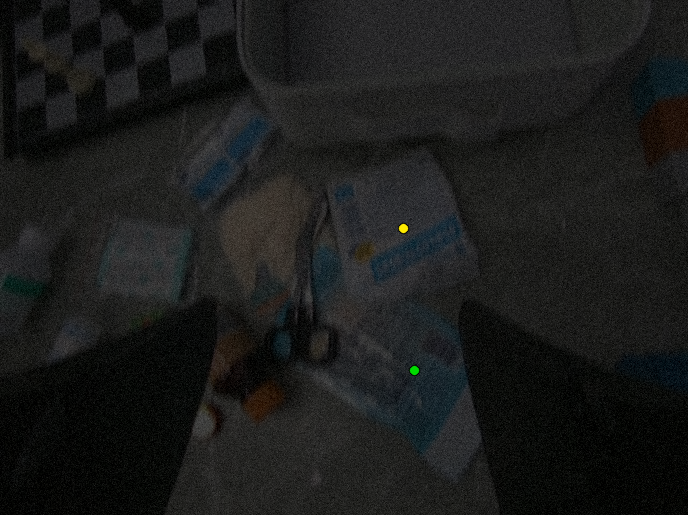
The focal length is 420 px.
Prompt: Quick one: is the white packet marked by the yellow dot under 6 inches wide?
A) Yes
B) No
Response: A

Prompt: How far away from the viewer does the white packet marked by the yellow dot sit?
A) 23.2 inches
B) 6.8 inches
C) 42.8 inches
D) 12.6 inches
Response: D

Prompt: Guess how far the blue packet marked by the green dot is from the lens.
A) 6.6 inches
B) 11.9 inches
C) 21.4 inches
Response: B

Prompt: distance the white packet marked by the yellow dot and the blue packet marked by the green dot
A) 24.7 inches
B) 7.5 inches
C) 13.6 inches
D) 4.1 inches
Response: D

